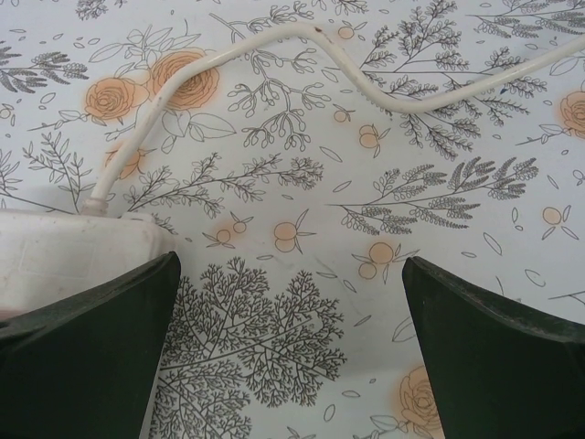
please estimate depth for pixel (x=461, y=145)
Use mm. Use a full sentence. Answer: Pixel (x=461, y=145) has a depth from the camera of 190 mm.
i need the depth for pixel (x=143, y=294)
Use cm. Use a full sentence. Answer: Pixel (x=143, y=294) has a depth from the camera of 11.5 cm.
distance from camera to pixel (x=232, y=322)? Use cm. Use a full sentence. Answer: Measured from the camera, pixel (x=232, y=322) is 16.6 cm away.
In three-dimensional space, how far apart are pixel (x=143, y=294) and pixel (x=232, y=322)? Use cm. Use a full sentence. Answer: Pixel (x=143, y=294) and pixel (x=232, y=322) sit about 6.0 cm from each other.
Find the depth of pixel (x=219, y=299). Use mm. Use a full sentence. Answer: The estimated depth of pixel (x=219, y=299) from the camera is 169 mm.
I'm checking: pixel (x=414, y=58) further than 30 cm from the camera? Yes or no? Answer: No.
